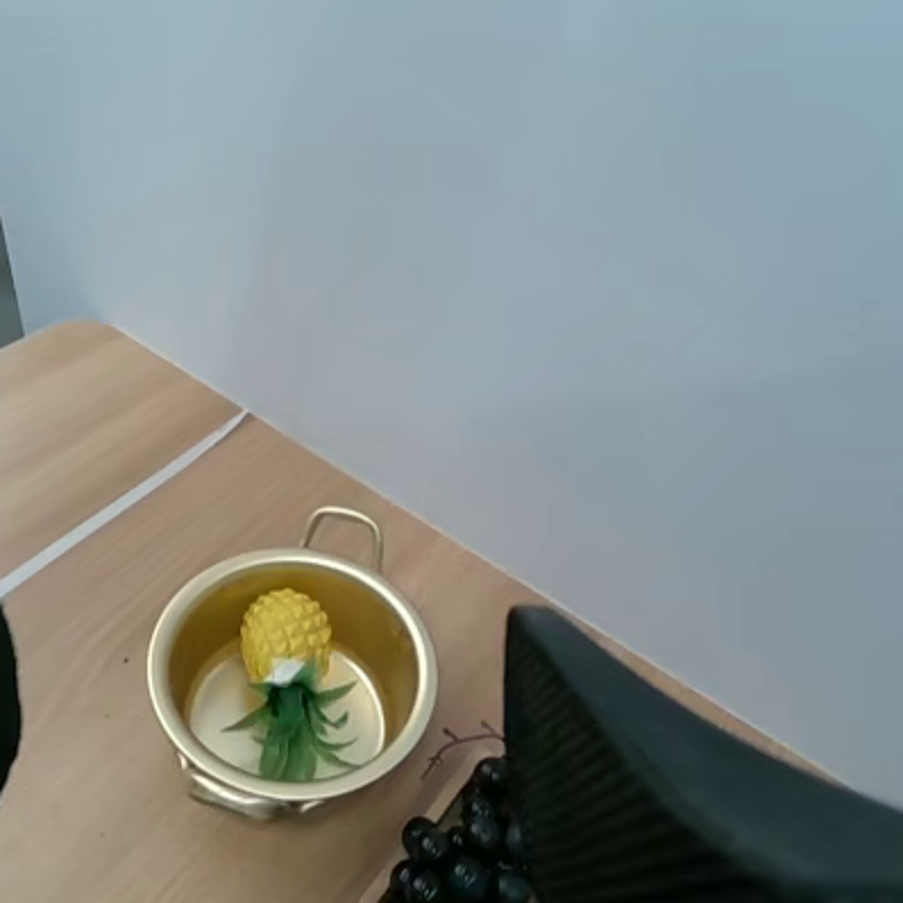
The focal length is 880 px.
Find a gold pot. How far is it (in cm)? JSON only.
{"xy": [200, 690], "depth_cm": 55.5}
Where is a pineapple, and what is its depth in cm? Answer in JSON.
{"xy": [287, 625], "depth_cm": 53.4}
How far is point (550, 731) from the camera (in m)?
0.096
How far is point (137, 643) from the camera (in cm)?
58.4
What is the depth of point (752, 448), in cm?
48.7
